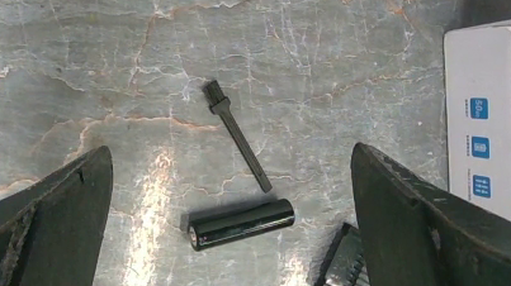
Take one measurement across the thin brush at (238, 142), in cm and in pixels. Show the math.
True span ≈ 8.1 cm
Edges: (207, 81), (263, 192)
Apparent span = √((263 − 207)² + (192 − 81)²) = 124 px
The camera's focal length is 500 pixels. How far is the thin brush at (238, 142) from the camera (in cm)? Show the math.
Depth = focal length × true span ÷ apparent span = 500 × 8.1 ÷ 124 = 32.7 cm
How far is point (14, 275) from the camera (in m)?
0.084
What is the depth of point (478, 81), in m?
0.362
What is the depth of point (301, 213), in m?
0.335
